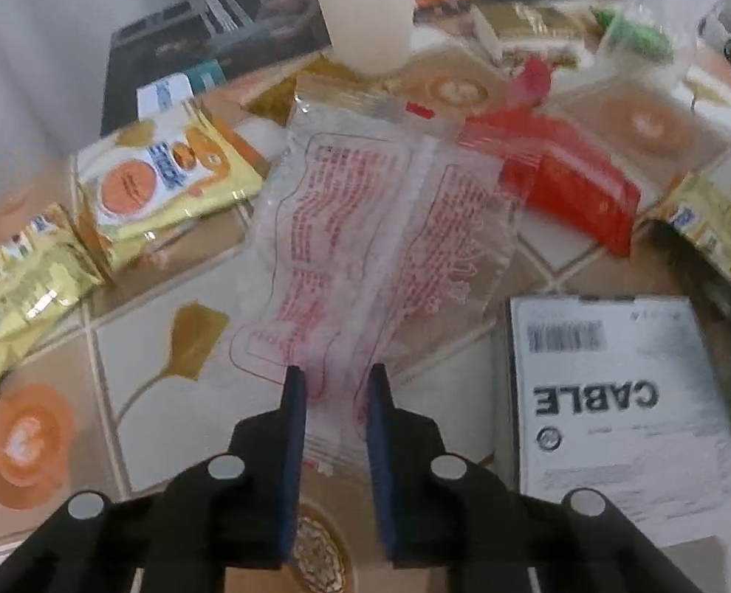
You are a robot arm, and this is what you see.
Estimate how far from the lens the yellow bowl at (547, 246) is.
yellow bowl not visible
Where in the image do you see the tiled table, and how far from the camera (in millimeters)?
(151, 338), 196 mm
